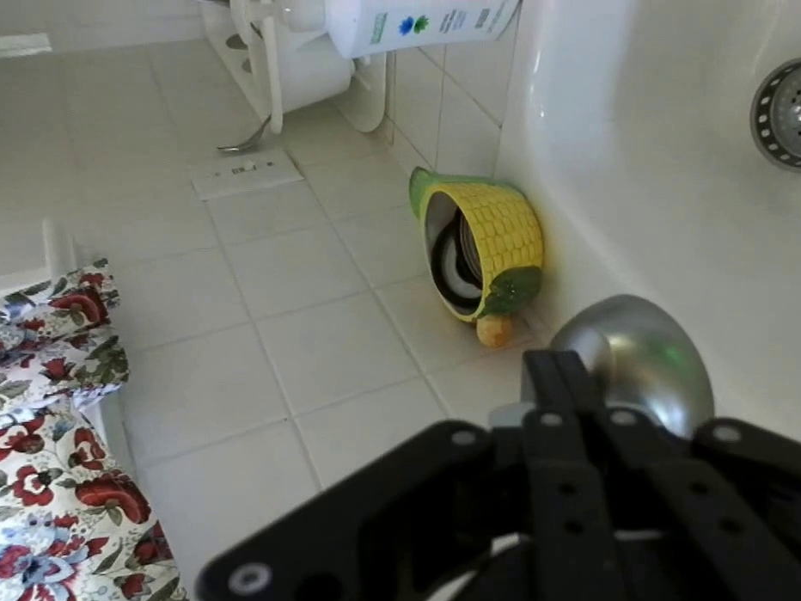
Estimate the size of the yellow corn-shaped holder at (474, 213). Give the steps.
Real size ≈ 13.6 cm
Edge pixels: (464, 176), (509, 335)
Size in pixels = √((509 - 464)² + (335 - 176)²) = 165 px
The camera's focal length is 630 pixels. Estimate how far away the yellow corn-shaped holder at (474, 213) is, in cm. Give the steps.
Depth = focal length · real size / size in pixels = 630 · 13.6 / 165 = 51.9 cm
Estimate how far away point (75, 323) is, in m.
0.427
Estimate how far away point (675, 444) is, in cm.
12.2
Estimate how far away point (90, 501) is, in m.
0.339
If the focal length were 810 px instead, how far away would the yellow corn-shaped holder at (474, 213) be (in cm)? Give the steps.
Depth = focal length · real size / size in pixels = 810 · 13.6 / 165 = 66.8 cm
